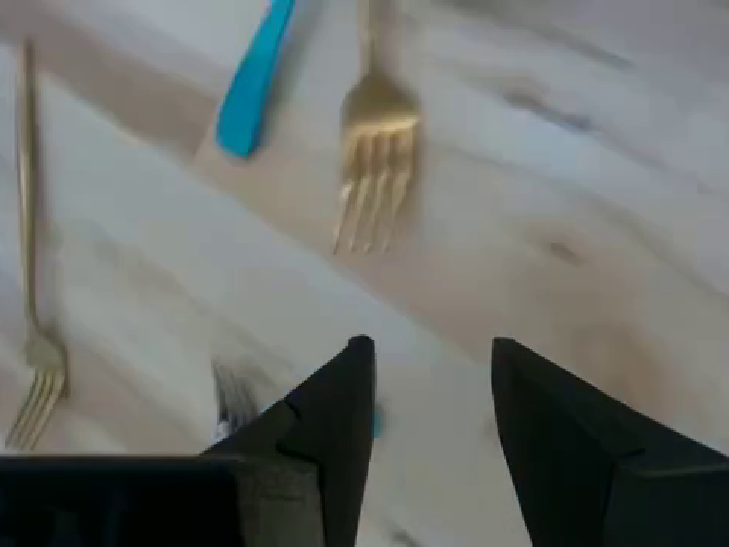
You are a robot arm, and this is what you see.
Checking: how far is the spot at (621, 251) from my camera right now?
approx. 14.7 centimetres
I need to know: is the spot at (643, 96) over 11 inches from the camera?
no
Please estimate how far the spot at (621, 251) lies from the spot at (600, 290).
approx. 1.4 centimetres
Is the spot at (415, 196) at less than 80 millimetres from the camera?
no
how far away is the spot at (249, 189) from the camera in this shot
approx. 19.8 centimetres
